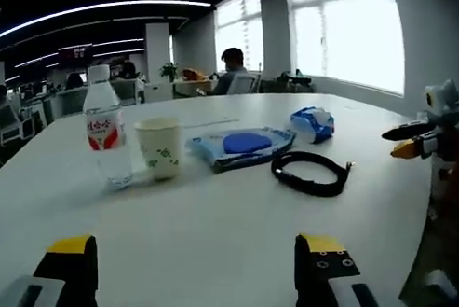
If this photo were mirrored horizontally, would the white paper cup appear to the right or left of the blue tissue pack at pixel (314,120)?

right

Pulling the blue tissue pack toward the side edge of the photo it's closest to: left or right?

right

